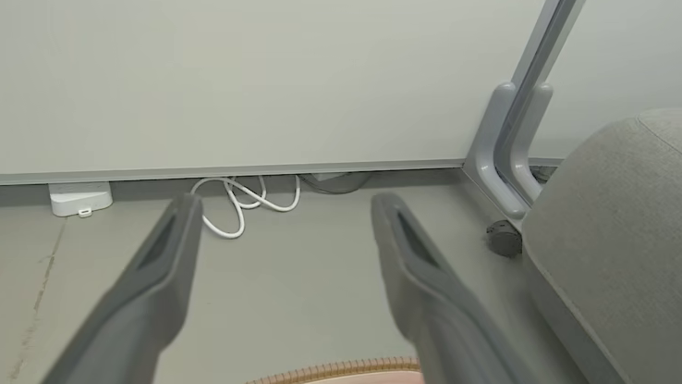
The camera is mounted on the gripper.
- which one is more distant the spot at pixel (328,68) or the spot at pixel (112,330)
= spot at pixel (328,68)
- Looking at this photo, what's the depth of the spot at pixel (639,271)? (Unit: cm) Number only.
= 49.1
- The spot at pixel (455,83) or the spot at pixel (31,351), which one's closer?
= spot at pixel (31,351)
